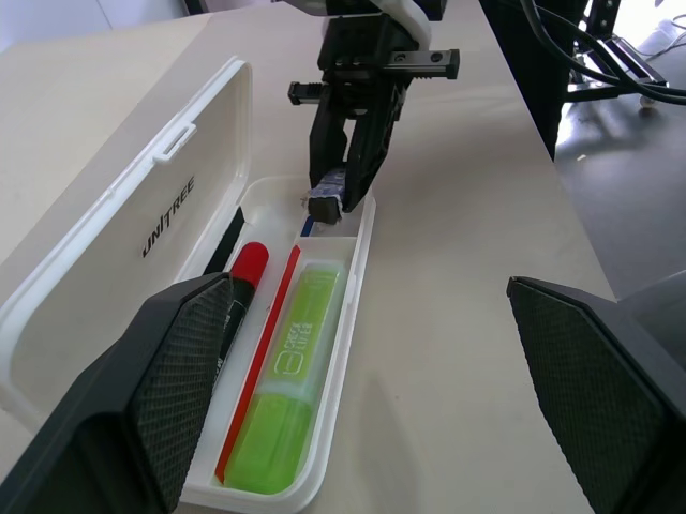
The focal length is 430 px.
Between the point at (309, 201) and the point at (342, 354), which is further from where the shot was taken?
The point at (309, 201).
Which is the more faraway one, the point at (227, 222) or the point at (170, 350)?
The point at (227, 222).
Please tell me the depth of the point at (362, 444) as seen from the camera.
6.6 inches.
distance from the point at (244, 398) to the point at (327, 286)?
2.6 inches.
